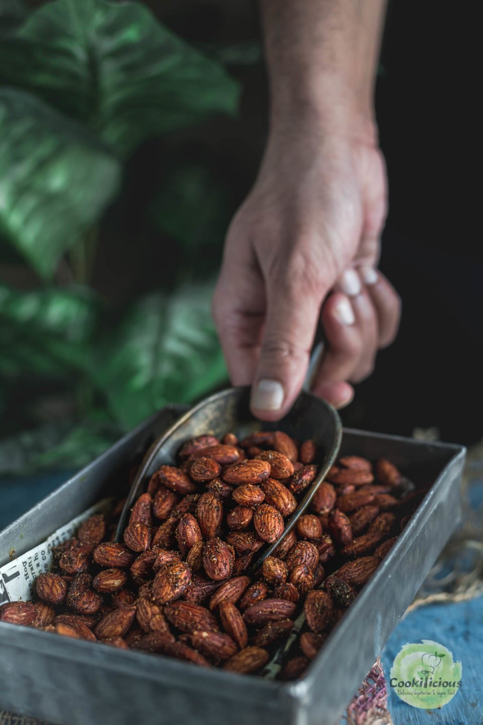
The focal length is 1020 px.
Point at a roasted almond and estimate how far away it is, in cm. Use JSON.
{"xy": [190, 617], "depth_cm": 37.2}
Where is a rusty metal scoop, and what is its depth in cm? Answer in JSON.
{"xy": [243, 423], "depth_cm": 48.8}
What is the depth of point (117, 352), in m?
0.643
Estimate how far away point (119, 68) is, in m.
0.619
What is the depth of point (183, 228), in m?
0.718
